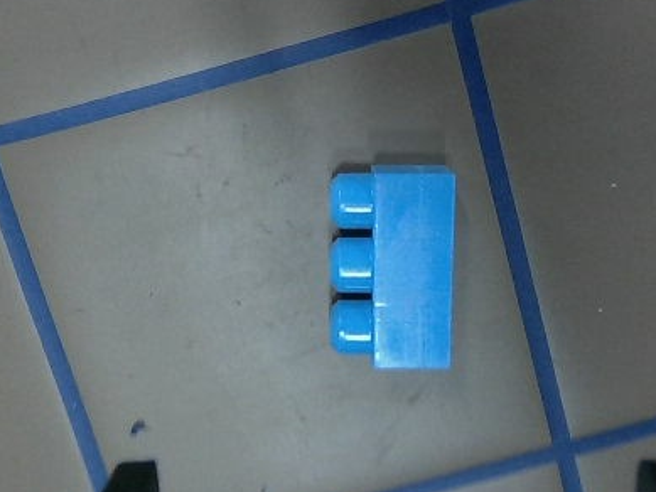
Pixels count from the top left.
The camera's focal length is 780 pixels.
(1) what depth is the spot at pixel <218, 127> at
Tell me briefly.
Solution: 38.1cm or so.
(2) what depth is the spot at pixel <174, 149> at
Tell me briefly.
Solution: Estimated at 38.4cm.
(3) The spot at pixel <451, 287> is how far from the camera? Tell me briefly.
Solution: 36.8cm, roughly.
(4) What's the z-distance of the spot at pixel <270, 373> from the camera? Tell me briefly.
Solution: Somewhere near 41.1cm.
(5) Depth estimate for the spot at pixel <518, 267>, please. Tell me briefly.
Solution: Around 39.8cm.
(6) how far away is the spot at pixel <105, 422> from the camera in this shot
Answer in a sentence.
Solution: That's 41.7cm.
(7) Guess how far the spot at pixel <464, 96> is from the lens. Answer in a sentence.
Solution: The depth is 37.8cm.
